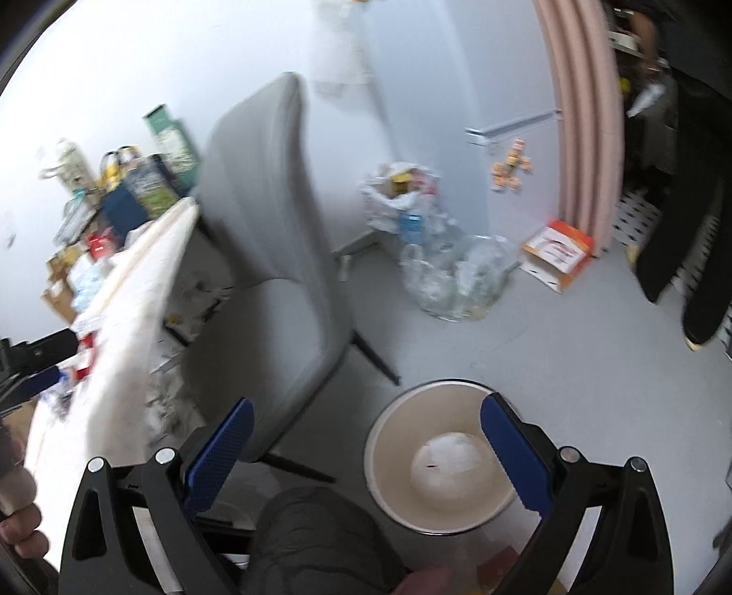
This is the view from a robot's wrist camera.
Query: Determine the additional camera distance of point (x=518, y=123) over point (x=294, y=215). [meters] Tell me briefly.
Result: 0.273 meters, approximately.
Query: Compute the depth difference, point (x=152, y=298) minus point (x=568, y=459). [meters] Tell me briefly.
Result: Depth difference is 0.242 meters.
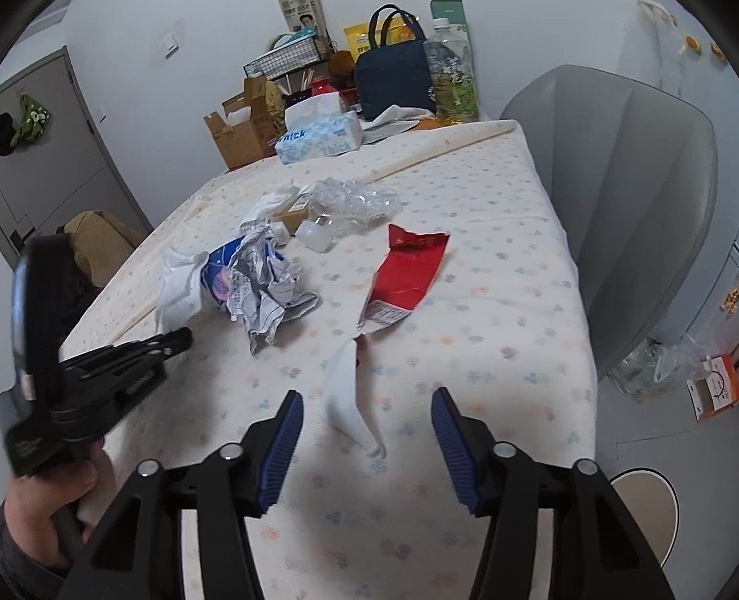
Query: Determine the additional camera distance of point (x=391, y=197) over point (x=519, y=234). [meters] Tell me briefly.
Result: 0.064 meters, approximately.
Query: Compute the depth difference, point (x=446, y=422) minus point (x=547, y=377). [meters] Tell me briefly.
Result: Depth difference is -0.044 meters.
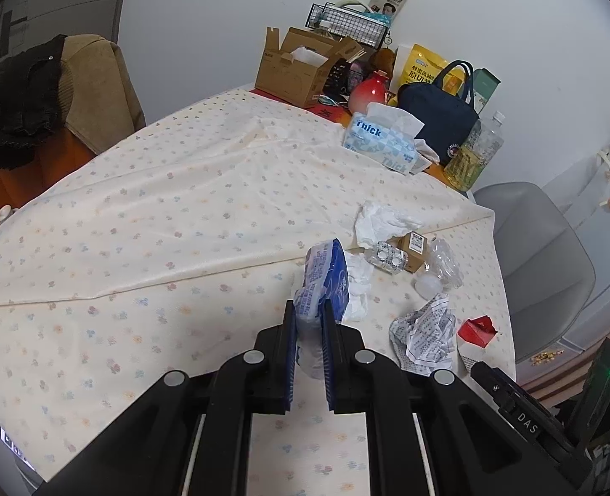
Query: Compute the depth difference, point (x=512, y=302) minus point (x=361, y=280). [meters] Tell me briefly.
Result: Depth difference is 0.246 meters.
